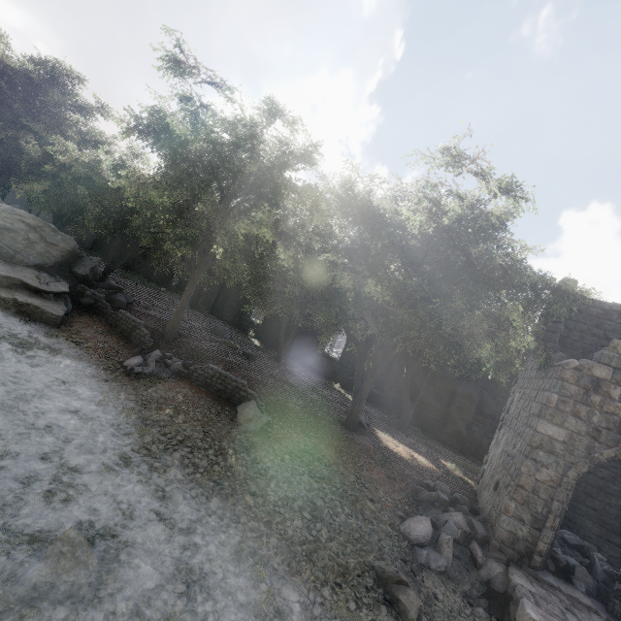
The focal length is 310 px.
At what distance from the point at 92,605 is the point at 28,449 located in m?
4.04

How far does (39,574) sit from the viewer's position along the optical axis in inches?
195

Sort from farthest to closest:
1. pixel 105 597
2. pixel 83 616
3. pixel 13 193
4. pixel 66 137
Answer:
pixel 13 193 > pixel 66 137 > pixel 105 597 > pixel 83 616

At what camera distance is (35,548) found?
5457 mm

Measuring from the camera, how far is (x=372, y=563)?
775 cm

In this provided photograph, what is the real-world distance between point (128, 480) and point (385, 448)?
33.0 feet

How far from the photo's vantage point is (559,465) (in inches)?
344

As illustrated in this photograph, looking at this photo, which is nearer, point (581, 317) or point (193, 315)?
point (581, 317)

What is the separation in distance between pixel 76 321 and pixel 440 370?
22241mm

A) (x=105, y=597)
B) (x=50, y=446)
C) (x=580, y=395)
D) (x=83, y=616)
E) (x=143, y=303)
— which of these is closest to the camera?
(x=83, y=616)

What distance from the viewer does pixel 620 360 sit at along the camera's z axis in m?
8.67

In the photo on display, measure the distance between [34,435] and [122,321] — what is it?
738 cm

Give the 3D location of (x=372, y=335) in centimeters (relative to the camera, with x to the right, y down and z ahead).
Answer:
(304, 122, 1530)

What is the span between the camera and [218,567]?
20.6 feet

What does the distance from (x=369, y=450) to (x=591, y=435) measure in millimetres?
7025

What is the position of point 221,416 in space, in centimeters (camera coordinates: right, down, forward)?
(-314, 376, 1099)

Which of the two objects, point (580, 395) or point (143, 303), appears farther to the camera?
point (143, 303)

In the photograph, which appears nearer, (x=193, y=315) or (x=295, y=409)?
(x=295, y=409)

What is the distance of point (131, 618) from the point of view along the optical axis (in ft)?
16.6

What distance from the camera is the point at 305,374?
22.3 meters

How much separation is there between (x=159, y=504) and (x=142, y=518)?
1.59ft

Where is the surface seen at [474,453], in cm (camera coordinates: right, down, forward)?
(1124, 978, 2122)

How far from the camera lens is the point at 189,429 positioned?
9852 mm
